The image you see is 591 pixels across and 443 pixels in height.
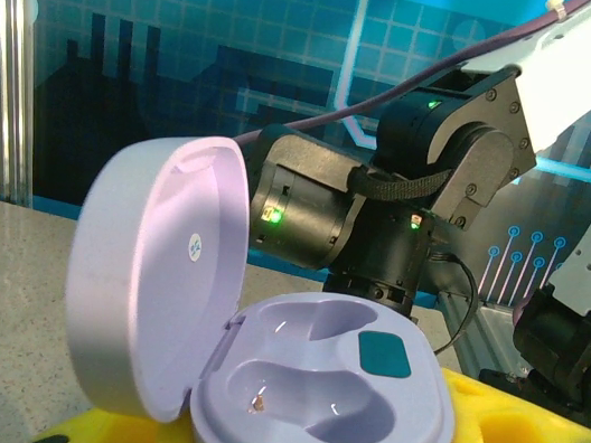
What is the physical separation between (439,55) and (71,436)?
64.9 cm

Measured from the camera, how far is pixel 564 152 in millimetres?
614

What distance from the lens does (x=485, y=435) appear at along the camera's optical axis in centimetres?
6.5

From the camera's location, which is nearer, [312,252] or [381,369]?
[381,369]

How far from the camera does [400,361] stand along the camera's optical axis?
7.0 centimetres

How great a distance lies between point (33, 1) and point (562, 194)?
838 millimetres

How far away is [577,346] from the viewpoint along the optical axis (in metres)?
0.326

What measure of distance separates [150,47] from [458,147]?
0.581 metres

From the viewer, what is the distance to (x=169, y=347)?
6.4cm

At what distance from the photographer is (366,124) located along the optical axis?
2.125 ft

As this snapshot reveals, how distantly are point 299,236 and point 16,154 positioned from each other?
0.680 meters

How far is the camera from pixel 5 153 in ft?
2.344

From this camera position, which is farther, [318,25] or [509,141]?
[318,25]

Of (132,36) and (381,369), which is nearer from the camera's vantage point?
(381,369)

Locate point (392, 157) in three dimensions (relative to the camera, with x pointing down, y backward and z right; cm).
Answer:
(-3.8, -25.7, 5.7)

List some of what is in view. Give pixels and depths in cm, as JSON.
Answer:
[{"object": "lilac charging case", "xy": [317, 416], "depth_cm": 6.2}]

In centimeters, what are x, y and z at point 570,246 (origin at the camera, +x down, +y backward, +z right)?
(3.9, -64.6, 42.3)

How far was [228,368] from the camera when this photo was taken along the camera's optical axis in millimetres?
66
